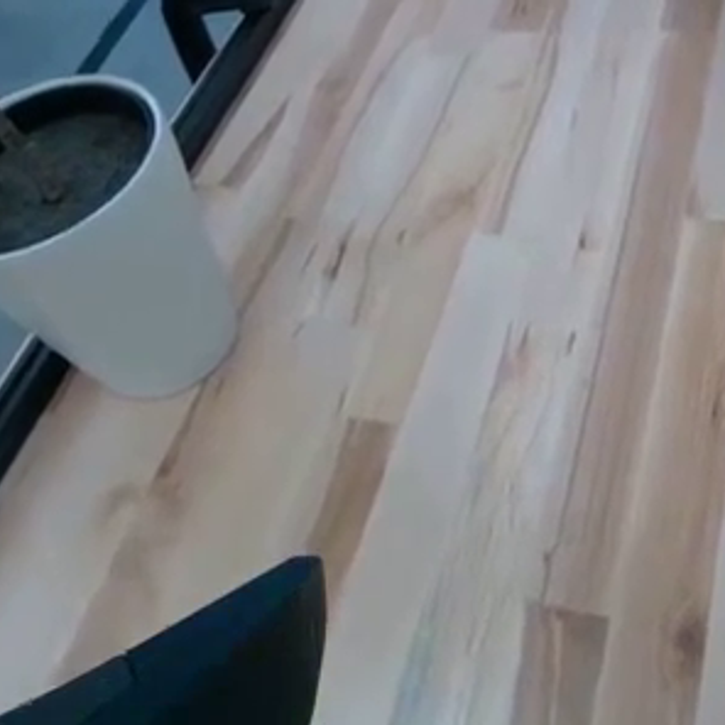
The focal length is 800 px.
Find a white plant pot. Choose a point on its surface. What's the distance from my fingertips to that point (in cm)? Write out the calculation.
Where the fingertips would meet: at (543, 585), depth ≈ 11.0 cm
White plant pot: at (74, 233), depth ≈ 36.5 cm
Ahead = object depth - fingertip depth = 36.5 - 11.0 = 25.5 cm
Right of the fingertips ≈ -19.3 cm
Down from the fingertips ≈ -11.8 cm
Total distance = √(ahead² + right² + down²) = √(25.5² + (-19.3)² + (-11.8)²) = 34.1 cm
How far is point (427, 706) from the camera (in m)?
0.352
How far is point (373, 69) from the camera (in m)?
0.643
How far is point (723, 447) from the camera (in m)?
0.406
